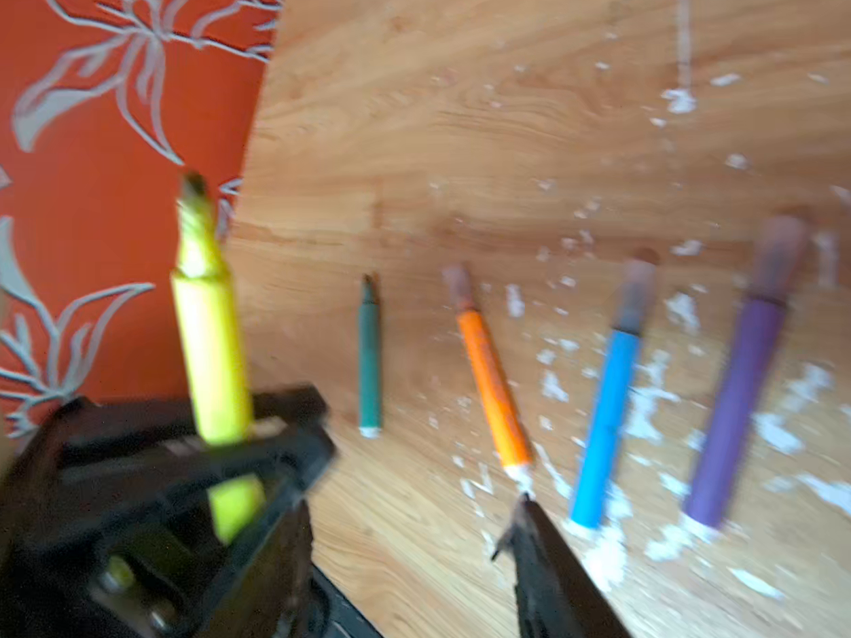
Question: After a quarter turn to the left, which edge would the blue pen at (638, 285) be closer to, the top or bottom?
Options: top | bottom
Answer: top

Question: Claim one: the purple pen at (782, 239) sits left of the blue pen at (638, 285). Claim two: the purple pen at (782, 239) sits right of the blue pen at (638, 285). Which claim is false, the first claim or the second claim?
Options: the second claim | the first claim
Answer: the first claim

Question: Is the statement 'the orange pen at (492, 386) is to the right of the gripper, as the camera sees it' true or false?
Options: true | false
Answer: true

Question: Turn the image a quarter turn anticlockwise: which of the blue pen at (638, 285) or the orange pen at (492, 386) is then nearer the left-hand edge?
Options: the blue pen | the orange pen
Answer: the blue pen

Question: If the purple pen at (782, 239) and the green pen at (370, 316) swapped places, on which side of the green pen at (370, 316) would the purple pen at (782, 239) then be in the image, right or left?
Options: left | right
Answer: left

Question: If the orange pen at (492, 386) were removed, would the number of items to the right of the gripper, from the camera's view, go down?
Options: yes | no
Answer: yes

